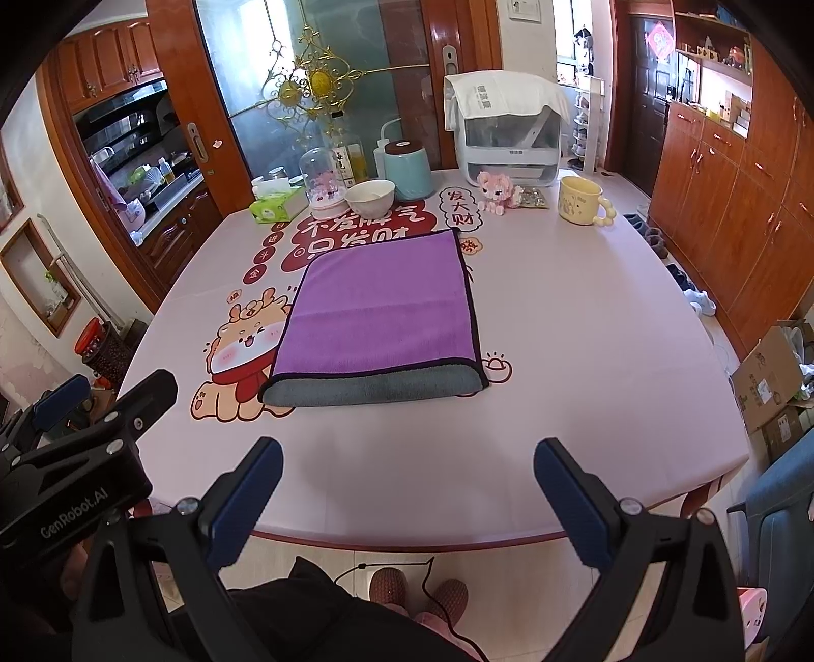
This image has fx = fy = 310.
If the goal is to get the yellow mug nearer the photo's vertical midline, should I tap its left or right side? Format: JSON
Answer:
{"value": "right"}
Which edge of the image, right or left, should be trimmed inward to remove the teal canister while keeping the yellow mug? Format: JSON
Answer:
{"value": "left"}
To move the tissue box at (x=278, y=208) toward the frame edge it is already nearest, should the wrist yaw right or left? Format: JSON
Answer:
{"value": "right"}
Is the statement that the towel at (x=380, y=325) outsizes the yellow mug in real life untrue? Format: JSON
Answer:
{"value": "no"}
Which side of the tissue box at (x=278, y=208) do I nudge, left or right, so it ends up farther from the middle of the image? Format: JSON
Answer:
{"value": "right"}
